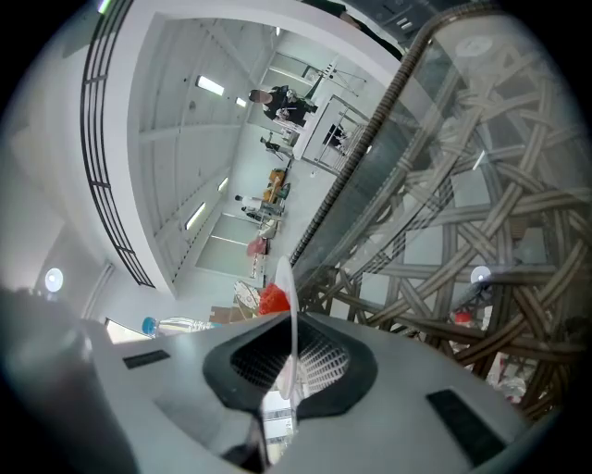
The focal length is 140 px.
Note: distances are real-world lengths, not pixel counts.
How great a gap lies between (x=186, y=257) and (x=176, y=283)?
91.2 centimetres

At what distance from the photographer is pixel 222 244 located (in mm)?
4730

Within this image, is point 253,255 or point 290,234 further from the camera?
point 253,255

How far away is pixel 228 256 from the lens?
4.522 meters

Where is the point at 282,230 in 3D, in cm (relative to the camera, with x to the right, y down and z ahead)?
(-39.5, -28.8, 394.1)

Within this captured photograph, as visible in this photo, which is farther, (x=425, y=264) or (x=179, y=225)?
(x=179, y=225)

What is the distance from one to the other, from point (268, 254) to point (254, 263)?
1.903 ft

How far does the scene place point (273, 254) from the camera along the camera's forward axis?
4240mm

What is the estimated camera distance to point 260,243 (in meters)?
4.867

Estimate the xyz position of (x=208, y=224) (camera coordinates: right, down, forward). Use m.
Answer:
(-3.417, -0.613, 4.914)

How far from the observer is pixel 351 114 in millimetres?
1761

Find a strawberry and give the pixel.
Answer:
(273, 299)

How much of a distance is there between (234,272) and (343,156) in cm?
426.5

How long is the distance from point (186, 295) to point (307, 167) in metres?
4.599

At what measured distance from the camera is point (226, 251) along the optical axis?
4629mm

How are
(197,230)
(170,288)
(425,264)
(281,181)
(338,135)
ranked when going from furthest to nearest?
(281,181) → (197,230) → (170,288) → (338,135) → (425,264)

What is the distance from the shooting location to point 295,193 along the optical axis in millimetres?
3622

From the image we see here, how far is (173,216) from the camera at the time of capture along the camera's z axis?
2.455 meters
